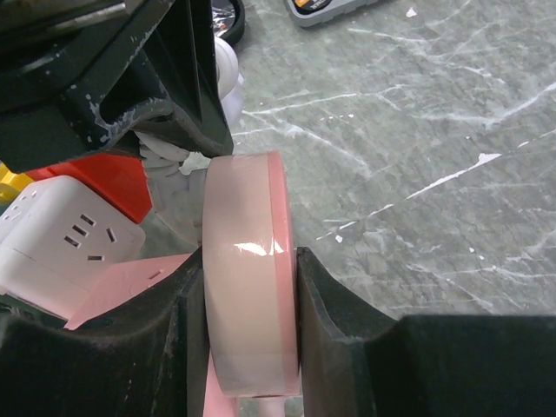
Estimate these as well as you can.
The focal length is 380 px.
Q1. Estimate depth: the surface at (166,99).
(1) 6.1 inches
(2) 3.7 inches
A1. (2)

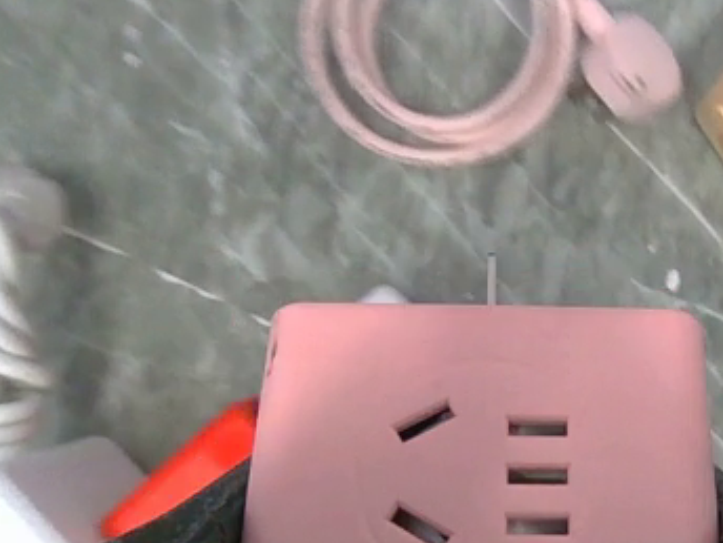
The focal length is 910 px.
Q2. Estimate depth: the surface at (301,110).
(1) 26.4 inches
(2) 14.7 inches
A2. (2)

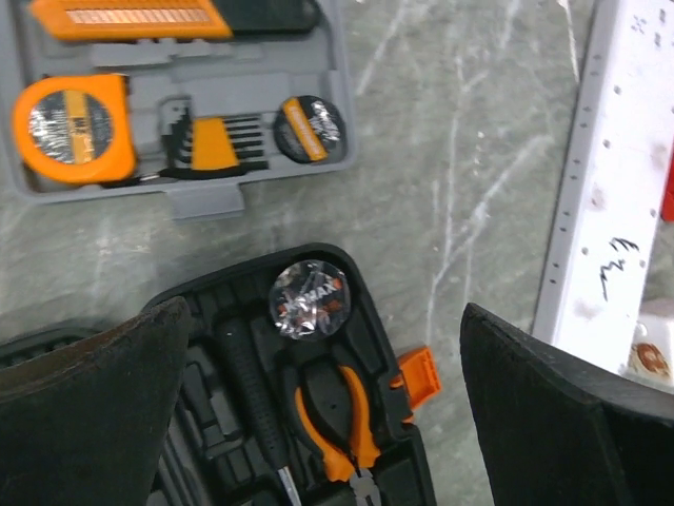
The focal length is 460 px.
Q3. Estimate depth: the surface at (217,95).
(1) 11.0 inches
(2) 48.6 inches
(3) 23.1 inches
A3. (1)

